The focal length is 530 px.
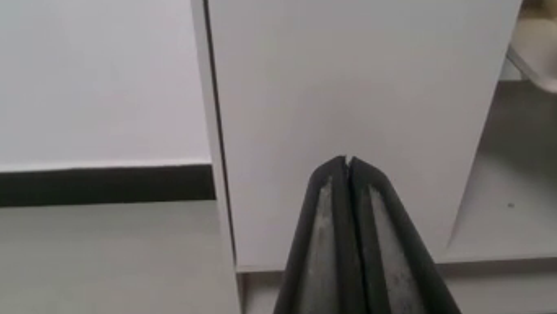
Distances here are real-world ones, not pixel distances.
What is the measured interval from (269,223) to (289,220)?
0.02 meters

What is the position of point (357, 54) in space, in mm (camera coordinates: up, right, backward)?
(86, 67, -457)

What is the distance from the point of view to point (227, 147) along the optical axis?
0.51 meters

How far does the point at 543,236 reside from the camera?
0.68m

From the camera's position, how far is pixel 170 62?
0.79m

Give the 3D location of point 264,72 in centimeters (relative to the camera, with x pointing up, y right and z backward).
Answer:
(7.1, -1.1, -46.1)

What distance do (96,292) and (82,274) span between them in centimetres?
4.4

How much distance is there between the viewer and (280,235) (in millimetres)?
587

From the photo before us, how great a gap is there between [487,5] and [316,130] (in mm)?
180

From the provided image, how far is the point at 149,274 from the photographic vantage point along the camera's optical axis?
2.698ft

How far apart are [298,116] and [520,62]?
0.26 meters

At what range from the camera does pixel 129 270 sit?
82.8 centimetres

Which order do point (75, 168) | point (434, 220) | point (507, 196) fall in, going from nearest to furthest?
point (434, 220) → point (507, 196) → point (75, 168)

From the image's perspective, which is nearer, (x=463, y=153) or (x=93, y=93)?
(x=463, y=153)

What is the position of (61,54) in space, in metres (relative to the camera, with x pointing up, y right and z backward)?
(0.142, -0.302, -0.774)

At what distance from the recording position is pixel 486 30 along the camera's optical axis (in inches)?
17.81

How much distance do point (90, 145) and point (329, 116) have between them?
513 millimetres

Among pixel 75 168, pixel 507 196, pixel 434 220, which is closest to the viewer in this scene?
pixel 434 220

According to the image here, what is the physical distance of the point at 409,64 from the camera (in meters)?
0.47

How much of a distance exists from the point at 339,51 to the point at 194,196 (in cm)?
53.6

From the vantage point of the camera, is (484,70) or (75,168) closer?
(484,70)

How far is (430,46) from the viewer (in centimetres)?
45.9

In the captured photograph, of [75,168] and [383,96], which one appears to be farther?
[75,168]
